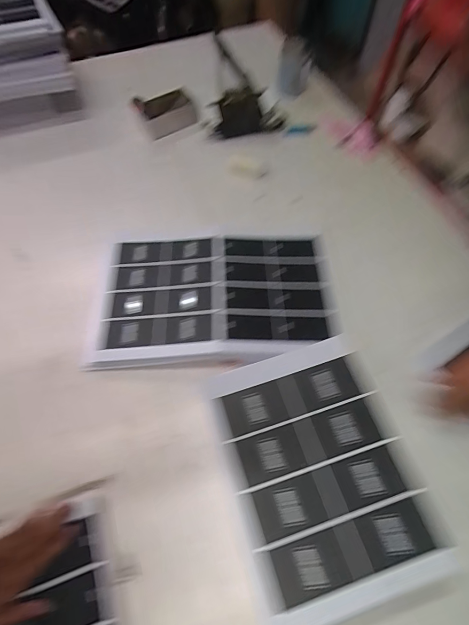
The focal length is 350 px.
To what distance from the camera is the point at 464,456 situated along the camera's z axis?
0.588m

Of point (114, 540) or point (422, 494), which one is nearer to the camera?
point (422, 494)

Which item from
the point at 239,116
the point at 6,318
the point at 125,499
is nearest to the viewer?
the point at 125,499

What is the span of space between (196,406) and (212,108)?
855mm

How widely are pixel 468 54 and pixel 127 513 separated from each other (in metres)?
2.129

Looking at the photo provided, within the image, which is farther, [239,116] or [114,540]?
[239,116]

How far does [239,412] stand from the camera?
0.538 metres

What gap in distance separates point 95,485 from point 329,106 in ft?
4.276

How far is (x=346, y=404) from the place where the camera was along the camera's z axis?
0.526 meters

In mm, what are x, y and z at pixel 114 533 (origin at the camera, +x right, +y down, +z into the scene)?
(-184, 337, 541)

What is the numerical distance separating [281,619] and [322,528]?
10.8 cm

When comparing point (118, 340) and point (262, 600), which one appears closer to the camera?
point (262, 600)

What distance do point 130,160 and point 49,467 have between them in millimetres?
855

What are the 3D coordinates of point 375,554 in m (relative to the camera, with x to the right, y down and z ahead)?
(0.176, 0.302, 0.443)

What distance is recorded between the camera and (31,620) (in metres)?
0.472

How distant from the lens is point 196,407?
2.098 feet

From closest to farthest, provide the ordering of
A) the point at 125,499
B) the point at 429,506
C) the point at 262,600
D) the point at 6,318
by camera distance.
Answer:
the point at 429,506, the point at 262,600, the point at 125,499, the point at 6,318

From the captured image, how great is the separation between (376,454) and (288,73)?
3.457 feet

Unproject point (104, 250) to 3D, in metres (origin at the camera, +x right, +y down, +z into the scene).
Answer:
(-0.293, -0.141, 0.802)

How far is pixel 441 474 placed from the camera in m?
0.579

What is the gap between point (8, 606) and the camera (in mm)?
474

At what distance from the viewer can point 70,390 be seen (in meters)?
0.679

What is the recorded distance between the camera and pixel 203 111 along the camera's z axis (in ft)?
3.365
